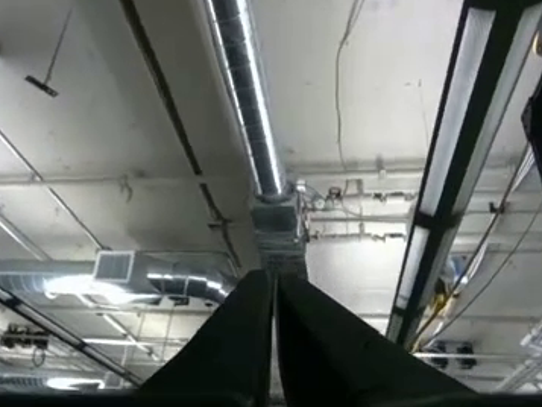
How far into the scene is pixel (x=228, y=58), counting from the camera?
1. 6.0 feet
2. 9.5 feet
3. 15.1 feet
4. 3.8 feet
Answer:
1
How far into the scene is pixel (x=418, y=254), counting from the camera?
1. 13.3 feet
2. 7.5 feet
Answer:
2
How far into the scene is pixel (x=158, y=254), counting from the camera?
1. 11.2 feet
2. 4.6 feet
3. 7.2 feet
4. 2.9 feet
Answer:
1
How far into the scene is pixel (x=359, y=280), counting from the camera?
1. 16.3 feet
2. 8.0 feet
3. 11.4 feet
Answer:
3
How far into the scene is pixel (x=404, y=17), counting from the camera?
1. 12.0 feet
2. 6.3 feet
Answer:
2
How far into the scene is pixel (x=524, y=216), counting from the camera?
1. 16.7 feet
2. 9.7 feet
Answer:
2
